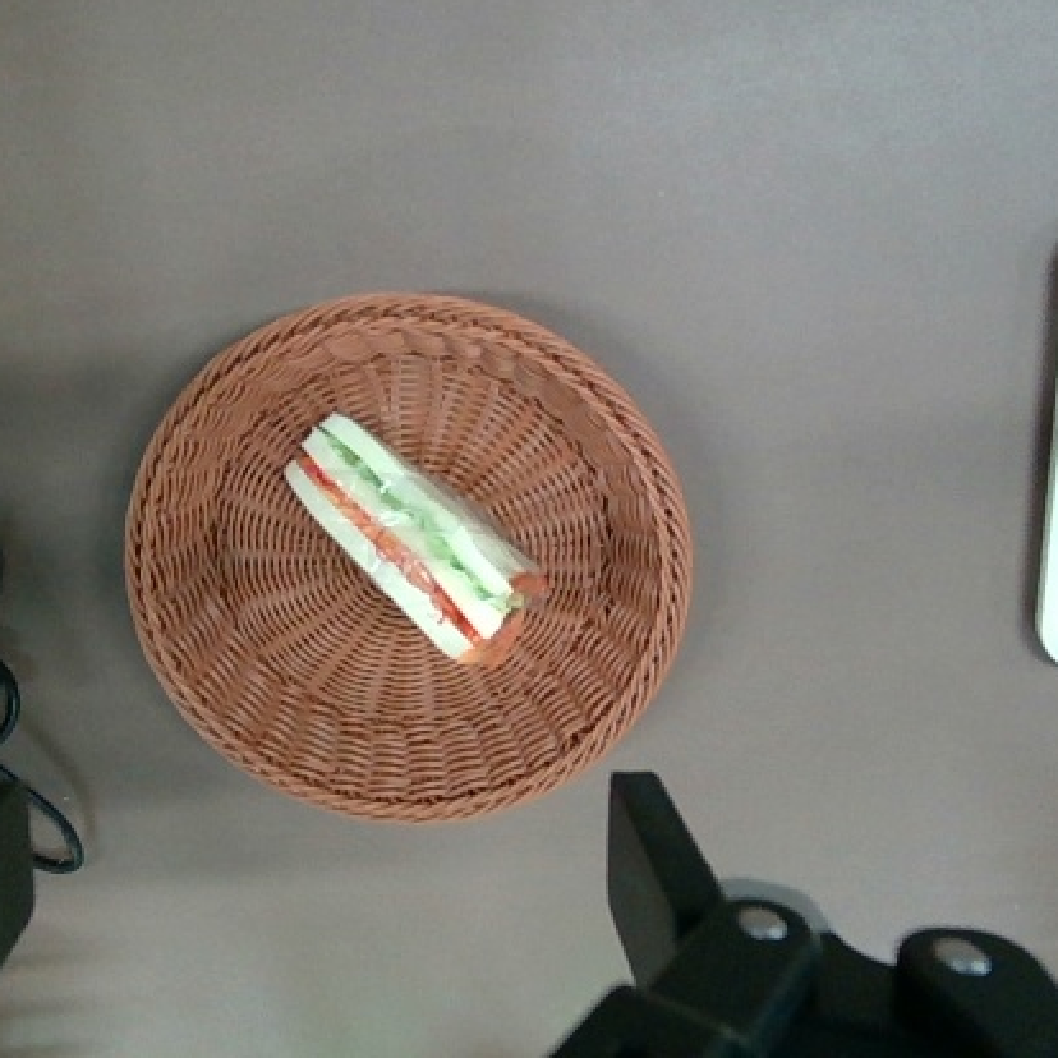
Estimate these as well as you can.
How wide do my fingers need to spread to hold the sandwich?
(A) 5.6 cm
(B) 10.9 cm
(A)

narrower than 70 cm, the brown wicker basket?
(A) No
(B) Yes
(B)

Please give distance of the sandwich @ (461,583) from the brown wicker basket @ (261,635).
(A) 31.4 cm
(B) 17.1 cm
(B)

